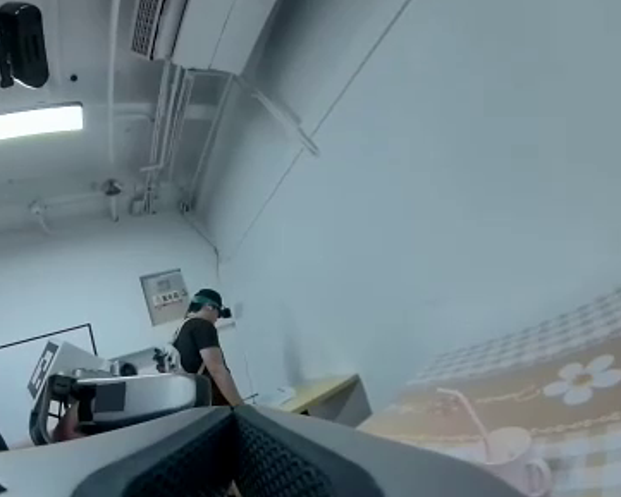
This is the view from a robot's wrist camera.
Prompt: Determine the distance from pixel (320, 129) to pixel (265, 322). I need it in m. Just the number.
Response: 1.63

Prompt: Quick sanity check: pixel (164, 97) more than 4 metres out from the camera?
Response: nope

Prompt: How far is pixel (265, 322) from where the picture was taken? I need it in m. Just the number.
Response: 2.28

